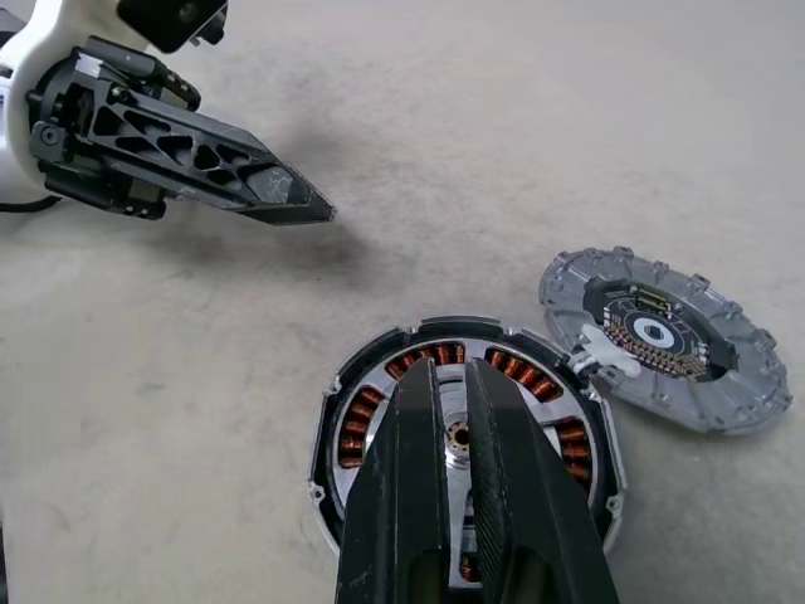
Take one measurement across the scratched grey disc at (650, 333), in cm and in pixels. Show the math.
Physical size ~ 8.8 cm
Opposite edges: (539, 290), (787, 388)
Size in pixels = sqrt((787 - 539)**2 + (388 - 290)**2) = 267 px
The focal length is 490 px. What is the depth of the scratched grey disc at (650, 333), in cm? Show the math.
Distance from the camera = focal length * physical size / size in pixels = 490 * 8.8 / 267 = 16.1 cm
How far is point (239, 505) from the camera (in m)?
0.164
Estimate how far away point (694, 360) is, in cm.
17.3
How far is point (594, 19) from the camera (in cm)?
37.2
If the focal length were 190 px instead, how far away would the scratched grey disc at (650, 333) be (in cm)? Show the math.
Distance from the camera = focal length * physical size / size in pixels = 190 * 8.8 / 267 = 6.3 cm
